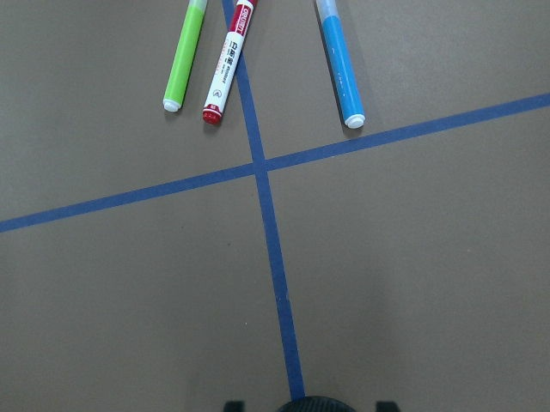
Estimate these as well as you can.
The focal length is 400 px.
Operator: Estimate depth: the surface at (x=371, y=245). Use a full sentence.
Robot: The picture puts the surface at (x=371, y=245) at a depth of 28.5 cm.
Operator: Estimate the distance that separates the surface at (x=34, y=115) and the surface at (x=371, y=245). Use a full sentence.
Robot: The surface at (x=34, y=115) and the surface at (x=371, y=245) are 32.6 cm apart.
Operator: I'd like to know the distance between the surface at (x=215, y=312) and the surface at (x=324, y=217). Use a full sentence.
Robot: The surface at (x=324, y=217) lies at a distance from the surface at (x=215, y=312) of about 10.7 cm.
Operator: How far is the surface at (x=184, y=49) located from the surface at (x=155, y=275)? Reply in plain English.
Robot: Straight-line distance, the surface at (x=184, y=49) to the surface at (x=155, y=275): 19.4 cm.
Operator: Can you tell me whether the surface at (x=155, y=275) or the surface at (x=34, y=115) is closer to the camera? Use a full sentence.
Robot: Between the surface at (x=155, y=275) and the surface at (x=34, y=115), the one more in the foreground is the surface at (x=155, y=275).
